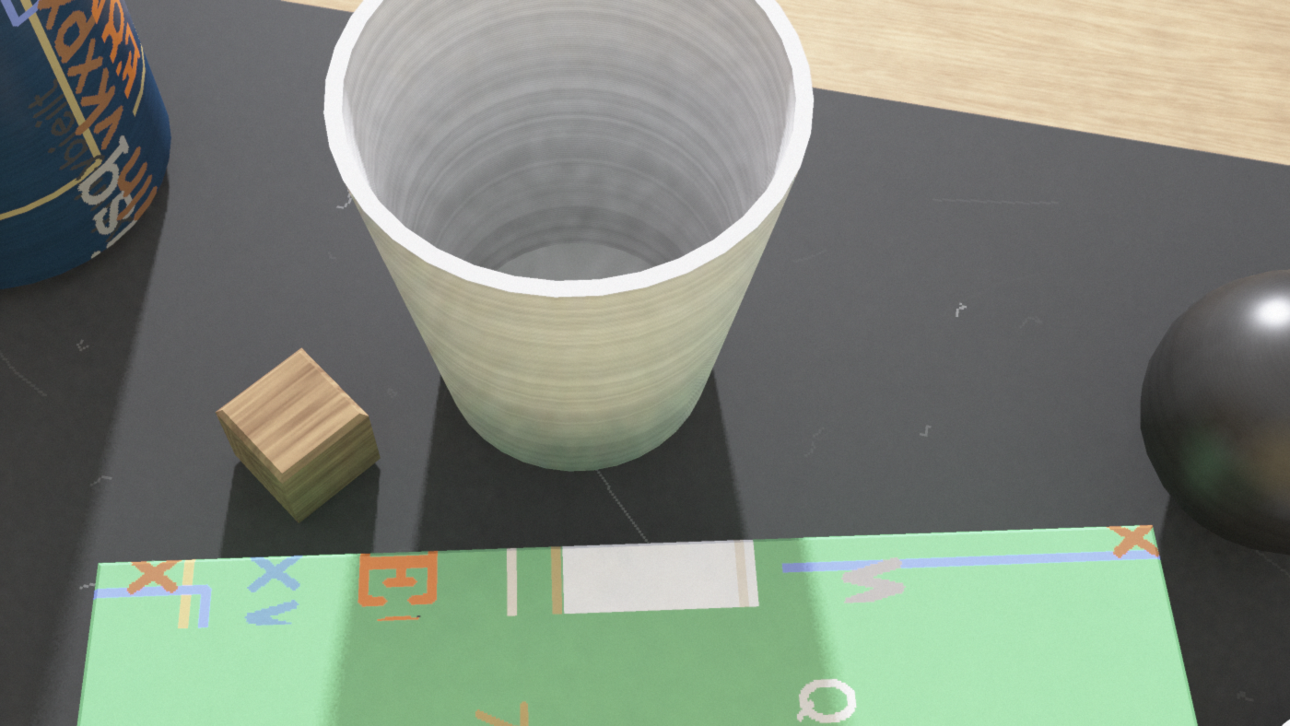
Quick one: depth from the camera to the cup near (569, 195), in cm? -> 34.5
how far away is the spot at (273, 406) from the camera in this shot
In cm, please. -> 31.5
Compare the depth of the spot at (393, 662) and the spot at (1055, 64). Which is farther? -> spot at (1055, 64)
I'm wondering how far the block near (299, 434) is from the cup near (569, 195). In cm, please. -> 8.0
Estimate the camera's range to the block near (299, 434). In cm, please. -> 31.2
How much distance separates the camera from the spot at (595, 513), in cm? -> 32.9
